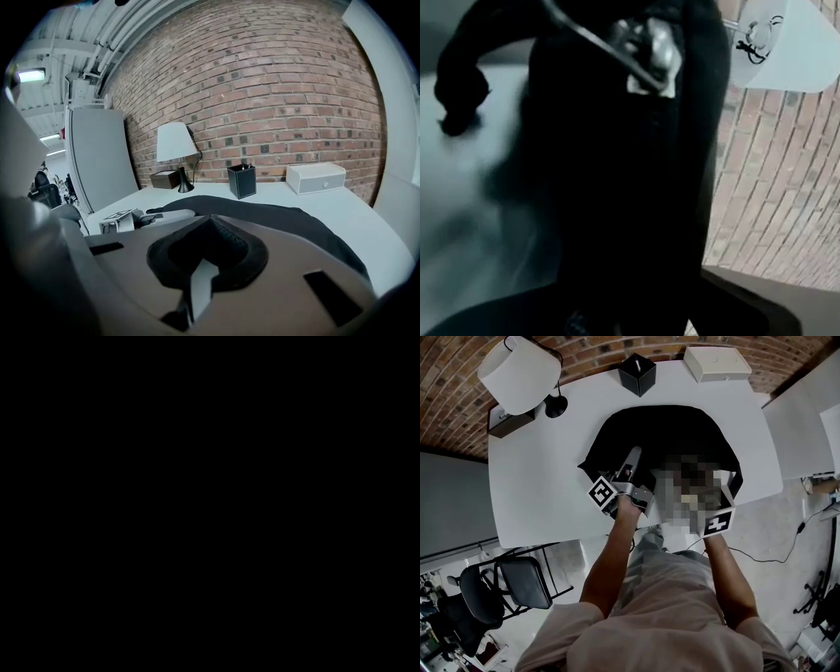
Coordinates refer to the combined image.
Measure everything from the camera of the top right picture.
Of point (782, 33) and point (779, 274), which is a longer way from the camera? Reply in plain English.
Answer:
It's point (779, 274).
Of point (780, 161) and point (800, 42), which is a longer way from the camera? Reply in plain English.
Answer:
It's point (780, 161).
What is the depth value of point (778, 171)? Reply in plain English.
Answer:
Looks like 432 millimeters.
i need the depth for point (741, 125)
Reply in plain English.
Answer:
Looks like 412 millimeters.
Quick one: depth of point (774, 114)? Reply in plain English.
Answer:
Point (774, 114) sits about 384 millimeters away.
